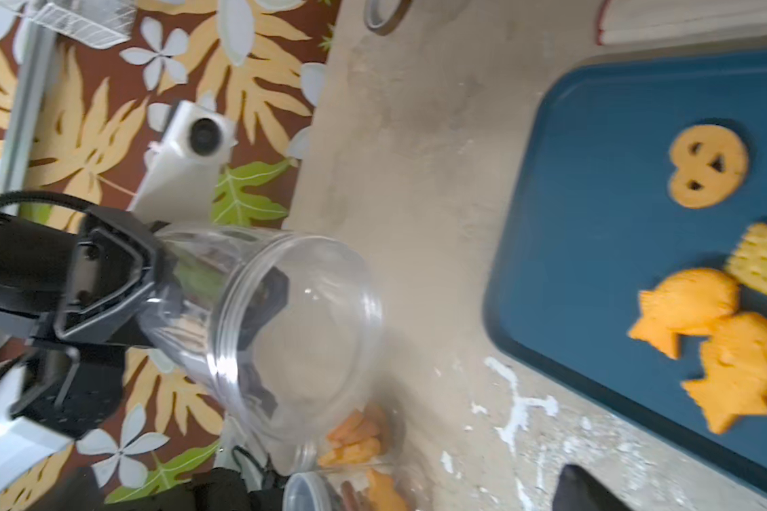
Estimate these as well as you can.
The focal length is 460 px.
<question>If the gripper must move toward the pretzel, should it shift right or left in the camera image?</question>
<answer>Right.</answer>
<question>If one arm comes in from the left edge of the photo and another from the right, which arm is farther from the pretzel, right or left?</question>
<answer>Left.</answer>
